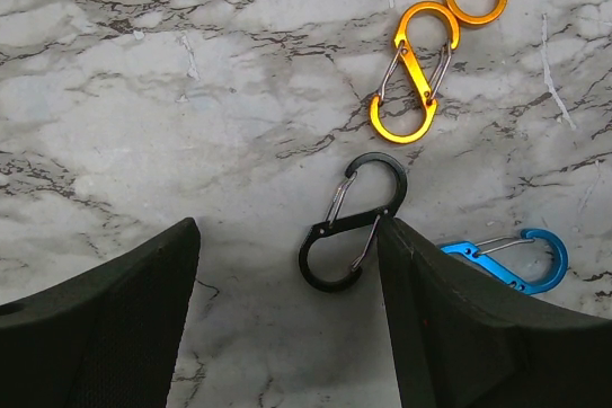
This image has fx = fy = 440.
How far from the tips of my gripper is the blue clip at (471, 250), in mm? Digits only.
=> 63
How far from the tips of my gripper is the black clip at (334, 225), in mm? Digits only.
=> 16
